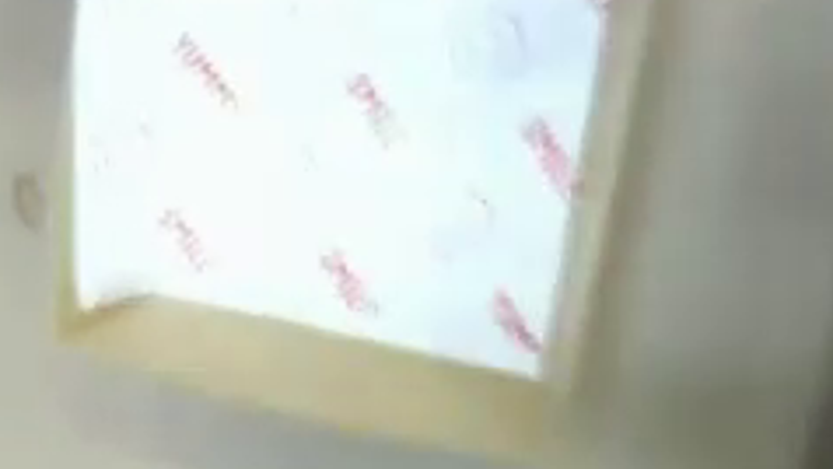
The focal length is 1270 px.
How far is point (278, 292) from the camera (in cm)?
32.2
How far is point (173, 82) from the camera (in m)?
0.302
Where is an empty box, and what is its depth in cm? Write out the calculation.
Pixel: (351, 82)
Endpoints: (71, 53), (637, 148)
Size in the image = sqrt((637 - 71)^2 + (148 - 53)^2) = 574 px
True size ≈ 13.7 cm
Depth = focal length * true size / size in the image = 1270 * 13.7 / 574 = 30.3 cm
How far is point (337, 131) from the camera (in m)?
0.304
